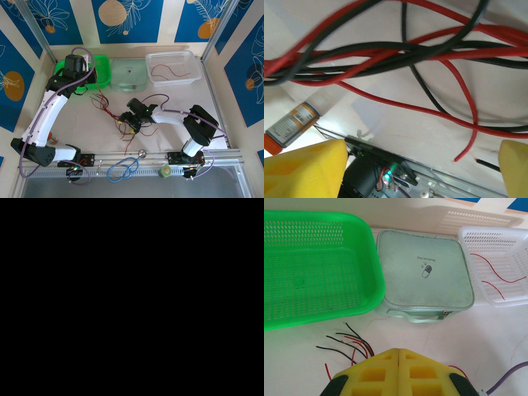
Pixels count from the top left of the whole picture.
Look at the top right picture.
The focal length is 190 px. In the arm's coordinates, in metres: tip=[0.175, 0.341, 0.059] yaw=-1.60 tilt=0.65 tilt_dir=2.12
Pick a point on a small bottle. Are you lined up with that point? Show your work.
Small bottle: at (293, 124)
Going straight down, the gripper lands at: (460, 93)
Error right in the image ≈ -0.308 m
Error up in the image ≈ -0.254 m
Image right, in the arm's axes = (cos(yaw), sin(yaw)) = (cos(-1.60), sin(-1.60)) = (-0.029, -1.000)
Image up, in the arm's axes = (-sin(yaw), cos(yaw)) = (1.000, -0.029)
Move = error right × image right + error up × image up = -0.308 × (-0.029, -1.000) + (-0.254) × (1.000, -0.029) = (-0.245, 0.315) m
Goal = tip + move = (0.175, 0.341) + (-0.245, 0.315) = (-0.070, 0.656) m
Length of the move = √((-0.245)² + 0.315²) = 0.399 m
Lined up (within 0.02 m)? 0.399 ≥ 0.02, so no
